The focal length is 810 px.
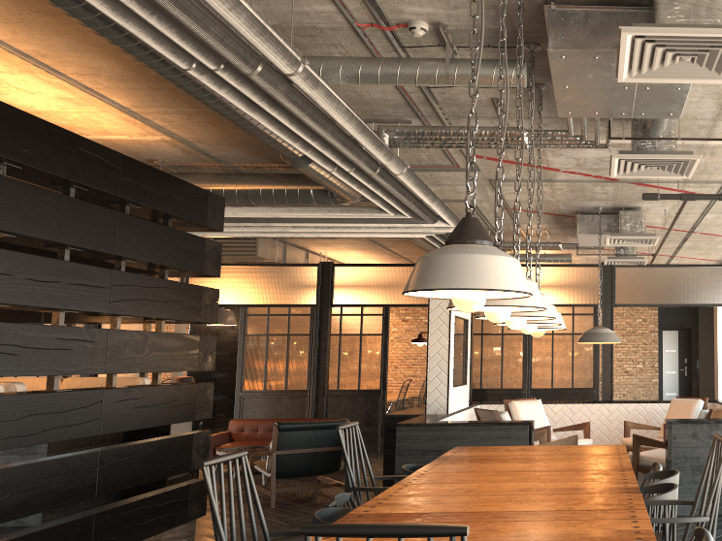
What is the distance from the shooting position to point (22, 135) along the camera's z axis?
5.30 metres

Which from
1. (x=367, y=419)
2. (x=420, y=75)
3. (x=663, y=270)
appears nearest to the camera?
(x=420, y=75)

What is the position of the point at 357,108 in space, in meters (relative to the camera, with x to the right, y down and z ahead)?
(-0.01, -1.12, 5.89)

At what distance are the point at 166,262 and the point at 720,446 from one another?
4559 mm

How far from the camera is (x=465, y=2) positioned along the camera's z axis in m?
3.98

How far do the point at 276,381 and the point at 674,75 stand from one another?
34.1 feet

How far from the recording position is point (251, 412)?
13320 mm

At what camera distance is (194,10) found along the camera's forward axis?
3.55 metres

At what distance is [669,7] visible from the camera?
128 inches

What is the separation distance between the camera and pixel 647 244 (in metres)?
8.97

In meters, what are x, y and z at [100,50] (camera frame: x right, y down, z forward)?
(-1.36, -1.23, 5.26)

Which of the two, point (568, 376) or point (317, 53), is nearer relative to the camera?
point (317, 53)

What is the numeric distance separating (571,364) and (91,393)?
25.4 feet

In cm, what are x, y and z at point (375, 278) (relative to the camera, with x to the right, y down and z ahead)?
(22, 12, 1196)

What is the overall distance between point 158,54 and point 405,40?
117 cm

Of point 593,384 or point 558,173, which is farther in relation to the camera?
point 593,384

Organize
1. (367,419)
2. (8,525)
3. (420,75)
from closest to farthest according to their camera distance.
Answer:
(420,75) → (8,525) → (367,419)

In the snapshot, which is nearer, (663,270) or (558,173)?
(558,173)

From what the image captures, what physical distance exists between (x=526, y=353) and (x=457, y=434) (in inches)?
208

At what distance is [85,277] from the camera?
5840mm

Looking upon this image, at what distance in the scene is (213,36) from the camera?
12.3ft

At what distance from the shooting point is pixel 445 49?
14.3ft

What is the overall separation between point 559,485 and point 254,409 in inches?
392
